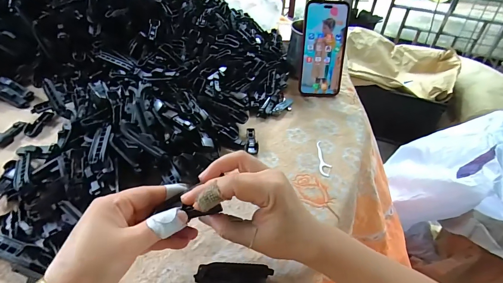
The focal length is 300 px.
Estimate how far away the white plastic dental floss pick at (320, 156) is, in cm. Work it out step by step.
Edge pixels: (320, 141), (324, 176)
Physical span ≈ 5.1 cm
Span in pixels = √((324 − 320)² + (176 − 141)²) = 35 px
Distance from the camera = focal length × physical span / span in pixels = 300 × 5.1 / 35 = 43.7 cm
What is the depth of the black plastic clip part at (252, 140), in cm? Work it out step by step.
Edge pixels: (252, 128), (251, 154)
Physical span ≈ 3.9 cm
Span in pixels = √((252 − 251)² + (154 − 128)²) = 26 px
Distance from the camera = focal length × physical span / span in pixels = 300 × 3.9 / 26 = 45.0 cm
